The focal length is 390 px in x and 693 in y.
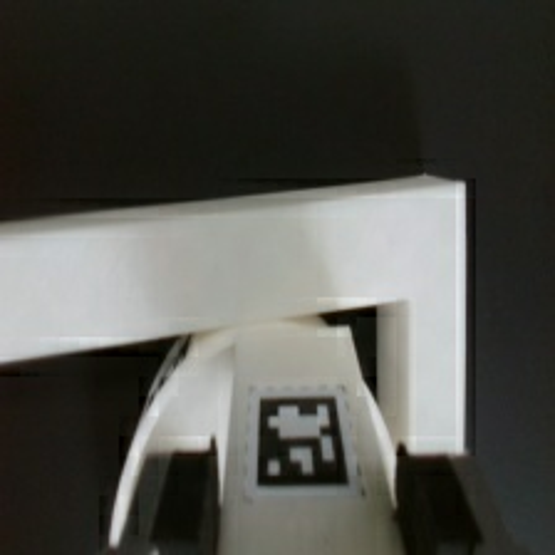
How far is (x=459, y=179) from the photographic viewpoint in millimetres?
155

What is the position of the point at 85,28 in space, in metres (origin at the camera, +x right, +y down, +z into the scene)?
(-0.067, -0.047, 0.134)

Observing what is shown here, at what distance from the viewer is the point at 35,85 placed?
0.134 metres

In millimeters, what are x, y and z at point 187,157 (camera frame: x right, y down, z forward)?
(-34, -24, 142)

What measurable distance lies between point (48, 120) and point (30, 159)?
0.39 inches

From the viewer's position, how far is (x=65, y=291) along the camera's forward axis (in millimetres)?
113

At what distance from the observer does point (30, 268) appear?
11.1 cm

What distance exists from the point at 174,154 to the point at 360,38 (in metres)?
0.072

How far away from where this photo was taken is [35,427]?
146 millimetres

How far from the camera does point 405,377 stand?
131 mm

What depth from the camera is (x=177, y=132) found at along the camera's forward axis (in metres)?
0.141

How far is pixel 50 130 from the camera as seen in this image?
13.6 cm

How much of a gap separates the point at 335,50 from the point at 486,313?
0.286 ft

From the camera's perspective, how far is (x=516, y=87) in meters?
0.154

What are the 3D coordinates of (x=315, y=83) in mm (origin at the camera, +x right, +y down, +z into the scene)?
(13, -40, 145)

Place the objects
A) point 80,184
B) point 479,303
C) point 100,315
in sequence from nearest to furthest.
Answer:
point 100,315, point 80,184, point 479,303

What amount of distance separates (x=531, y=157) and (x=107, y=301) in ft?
0.525

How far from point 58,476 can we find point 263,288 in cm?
9.3

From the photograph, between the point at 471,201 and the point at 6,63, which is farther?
the point at 471,201

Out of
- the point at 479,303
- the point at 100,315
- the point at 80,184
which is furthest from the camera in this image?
the point at 479,303

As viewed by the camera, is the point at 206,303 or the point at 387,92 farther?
the point at 387,92

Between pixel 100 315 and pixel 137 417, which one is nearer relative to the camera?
pixel 100 315

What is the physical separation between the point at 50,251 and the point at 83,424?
0.171 ft
